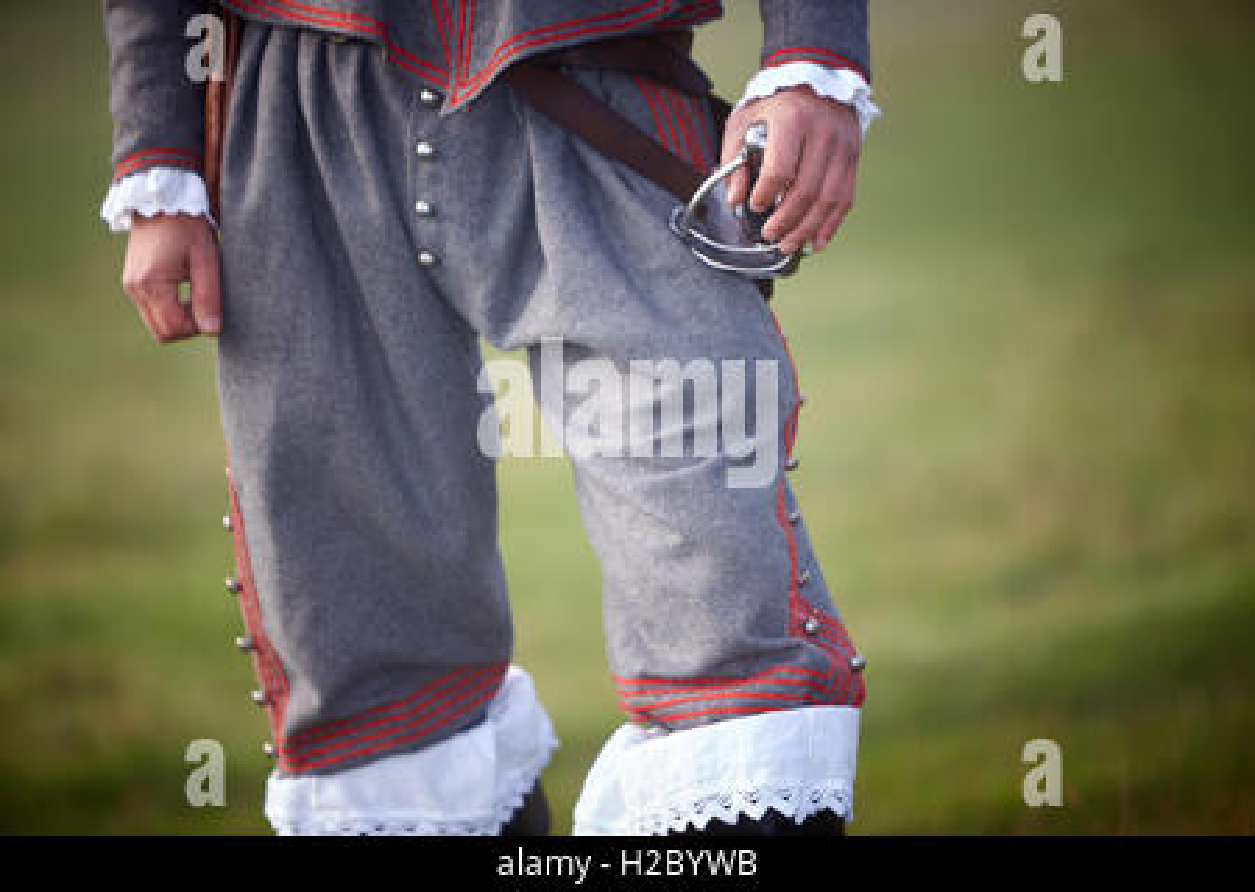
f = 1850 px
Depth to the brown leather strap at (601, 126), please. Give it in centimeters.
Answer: About 127.0 cm
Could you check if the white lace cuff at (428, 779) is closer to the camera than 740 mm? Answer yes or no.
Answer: No
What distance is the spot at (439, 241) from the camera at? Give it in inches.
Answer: About 51.0 in
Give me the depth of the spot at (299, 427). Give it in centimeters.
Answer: About 132.7 cm
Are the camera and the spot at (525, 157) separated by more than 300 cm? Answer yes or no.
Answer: No
